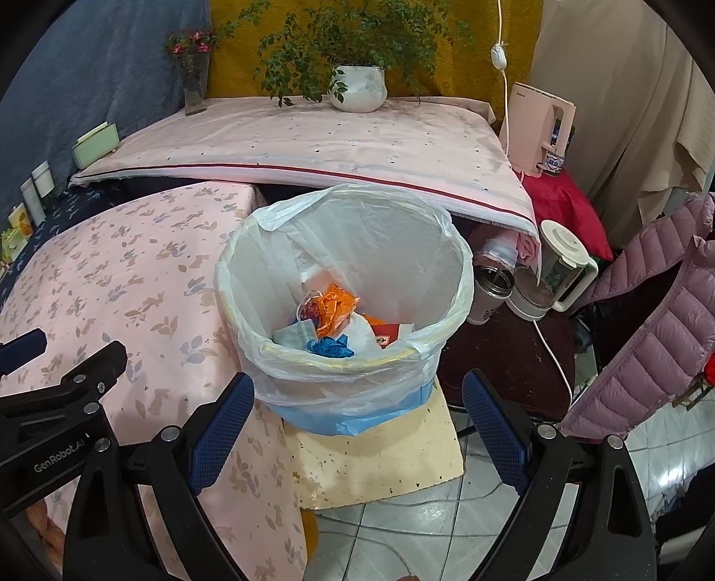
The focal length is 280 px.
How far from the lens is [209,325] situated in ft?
0.71

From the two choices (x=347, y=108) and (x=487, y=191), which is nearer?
(x=487, y=191)

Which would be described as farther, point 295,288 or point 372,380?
point 295,288

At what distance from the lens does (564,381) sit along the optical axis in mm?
488

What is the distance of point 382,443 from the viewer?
38.2 cm

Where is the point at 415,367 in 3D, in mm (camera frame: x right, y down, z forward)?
(45, 54, 218)

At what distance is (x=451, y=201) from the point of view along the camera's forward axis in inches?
12.81

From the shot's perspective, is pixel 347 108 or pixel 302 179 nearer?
pixel 302 179

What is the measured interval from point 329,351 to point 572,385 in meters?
0.57

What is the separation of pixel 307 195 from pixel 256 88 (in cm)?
102.6

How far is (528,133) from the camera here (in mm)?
509

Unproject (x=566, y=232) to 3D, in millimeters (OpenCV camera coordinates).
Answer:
(464, -152, 480)

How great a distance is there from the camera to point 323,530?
631mm

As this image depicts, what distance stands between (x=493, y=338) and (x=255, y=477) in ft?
1.76

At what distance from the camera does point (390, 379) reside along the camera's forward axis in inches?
8.44

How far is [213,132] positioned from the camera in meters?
0.52

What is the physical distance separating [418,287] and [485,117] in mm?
730

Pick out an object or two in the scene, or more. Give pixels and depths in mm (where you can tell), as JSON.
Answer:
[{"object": "cream mat", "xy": [380, 460], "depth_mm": 365}, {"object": "bin", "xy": [344, 357]}]
